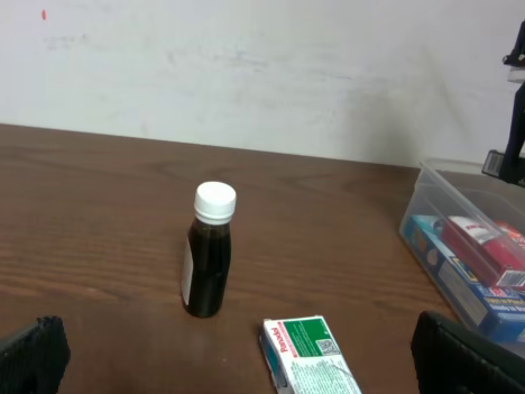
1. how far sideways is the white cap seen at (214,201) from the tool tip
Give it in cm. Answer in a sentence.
The left/right gap between the gripper fingers and the white cap seen at (214,201) measures 1.1 cm left.
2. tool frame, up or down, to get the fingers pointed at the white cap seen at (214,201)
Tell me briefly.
Move down.
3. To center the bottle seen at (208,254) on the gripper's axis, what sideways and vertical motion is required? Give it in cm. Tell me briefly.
Move the gripper 1.6 cm left and 8.5 cm down.
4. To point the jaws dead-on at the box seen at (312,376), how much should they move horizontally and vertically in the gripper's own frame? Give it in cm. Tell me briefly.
Move the gripper 5.5 cm right and 13.8 cm down.
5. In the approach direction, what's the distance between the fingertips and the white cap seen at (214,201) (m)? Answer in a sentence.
The white cap seen at (214,201) lies ahead of the gripper tips, along the gripper axis, by 0.163 m.
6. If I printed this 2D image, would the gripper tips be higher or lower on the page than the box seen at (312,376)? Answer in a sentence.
The gripper tips are higher in the 2D image.
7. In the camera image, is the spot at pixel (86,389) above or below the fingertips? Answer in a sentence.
In the camera image, the spot at pixel (86,389) is below the fingertips.
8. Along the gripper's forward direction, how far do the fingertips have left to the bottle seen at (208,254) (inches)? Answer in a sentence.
Only counting the approach direction, the bottle seen at (208,254) is forward of the fingertip plane by 6.3 in.
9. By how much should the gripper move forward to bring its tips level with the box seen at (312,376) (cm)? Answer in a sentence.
In the gripper's forward direction, the gap from the tips to the box seen at (312,376) measures 9.6 cm.
